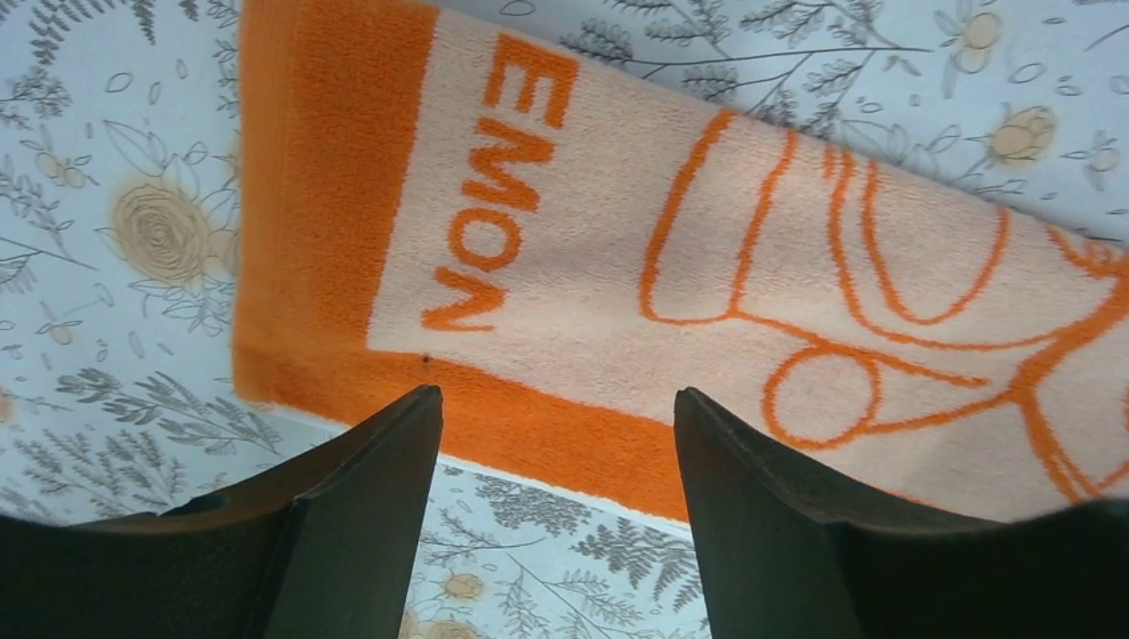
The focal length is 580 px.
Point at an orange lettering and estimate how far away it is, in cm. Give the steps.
Location: (546, 65)
Edge pixels: (520, 111), (540, 49)
Size in the image = sqrt((540 - 520)**2 + (111 - 49)**2) = 65 px
Actual size ~ 2.0 cm
Depth = focal length * actual size / size in the image = 580 * 2.0 / 65 = 17.8 cm
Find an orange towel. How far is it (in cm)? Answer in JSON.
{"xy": [546, 240], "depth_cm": 21.3}
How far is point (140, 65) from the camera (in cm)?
20.8
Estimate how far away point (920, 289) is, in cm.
20.3
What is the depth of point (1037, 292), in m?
0.199
